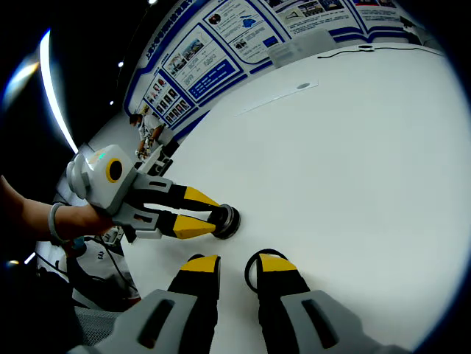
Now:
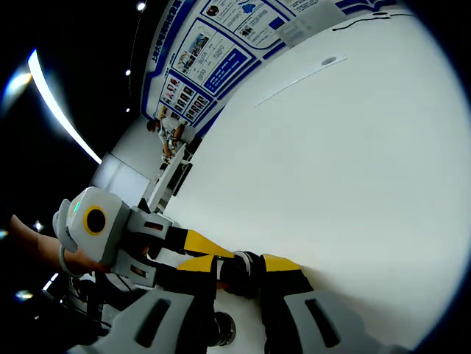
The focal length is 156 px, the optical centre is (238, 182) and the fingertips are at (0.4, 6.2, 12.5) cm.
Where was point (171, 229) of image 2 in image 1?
[172, 186]
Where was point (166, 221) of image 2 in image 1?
[169, 181]
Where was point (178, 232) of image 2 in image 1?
[179, 188]
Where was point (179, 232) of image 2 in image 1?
[180, 188]
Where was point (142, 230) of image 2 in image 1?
[147, 187]
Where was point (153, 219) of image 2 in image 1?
[157, 179]
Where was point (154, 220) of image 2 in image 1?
[158, 180]
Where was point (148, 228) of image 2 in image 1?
[152, 185]
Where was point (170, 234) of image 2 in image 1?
[172, 189]
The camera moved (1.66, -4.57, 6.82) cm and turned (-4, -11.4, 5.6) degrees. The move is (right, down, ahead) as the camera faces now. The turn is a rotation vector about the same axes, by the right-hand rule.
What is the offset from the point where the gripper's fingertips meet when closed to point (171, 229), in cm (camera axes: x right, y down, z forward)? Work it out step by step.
Match in image 1: (172, 186)
Lens distortion: too large to triangulate
Estimated depth ≈ 13.7 cm
Right of the camera ≈ -6.5 cm
Down from the camera ≈ 4.6 cm
From the fingertips = (right, down, depth) - fingertips = (-6.5, 4.6, 13.7) - (0.4, 6.2, 12.5) = (-6.9, -1.6, 1.2) cm
Between the fingers? no
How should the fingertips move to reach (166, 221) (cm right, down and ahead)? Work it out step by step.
Match in image 1: (169, 181)
Lens distortion: small
With the camera's turn undone = (169, 181) rotated by (4, 11.4, -5.6) degrees = (203, 175)
Parallax in y = 175 - 221 = -46 px
Pixels from centre = 175 - 182 = -7 px
Depth = (focal length · move down - pixels from centre · move ahead) / parallax = (156 · (-4.57) - (-7) · 6.82) / (-46) = (-712.92 - (-47.74)) / (-46) = -665.18 / (-46) = 14.5 cm
Right of the camera ≈ -7.4 cm
Down from the camera ≈ 4.0 cm
From the fingertips = (right, down, depth) - fingertips = (-7.4, 4.0, 14.5) - (0.4, 6.2, 12.5) = (-7.8, -2.2, 2.0) cm
Between the fingers? no
